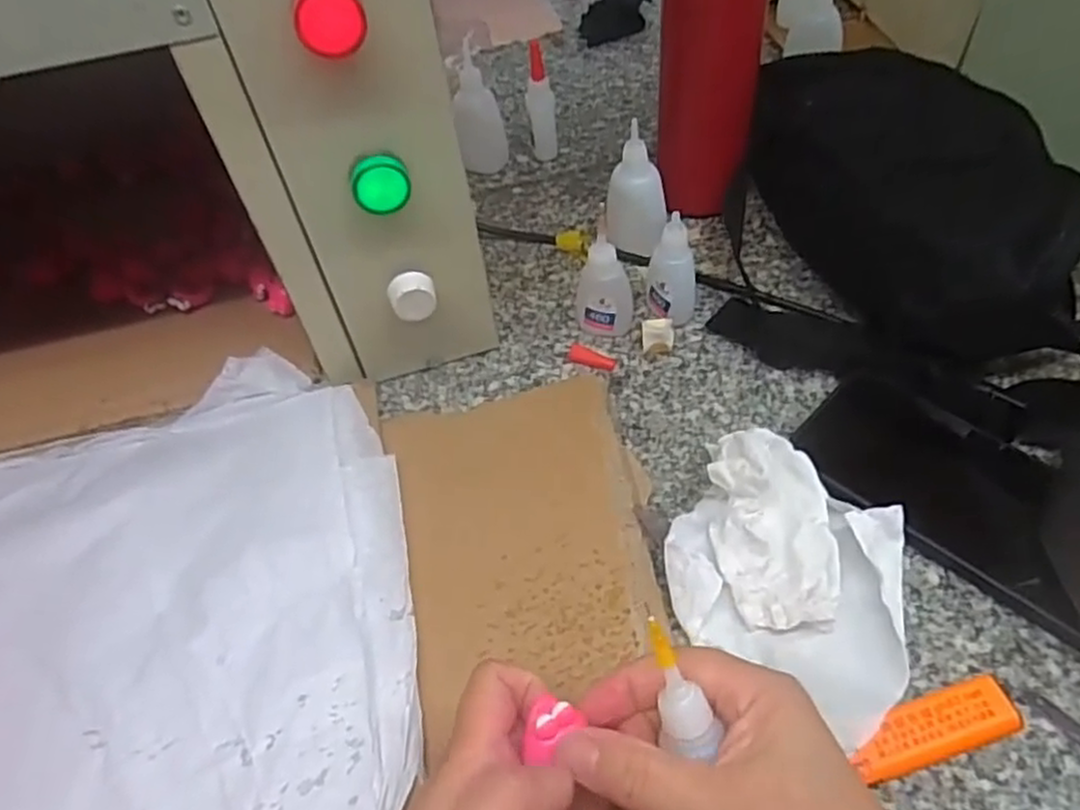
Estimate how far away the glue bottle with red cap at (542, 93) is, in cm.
58.8
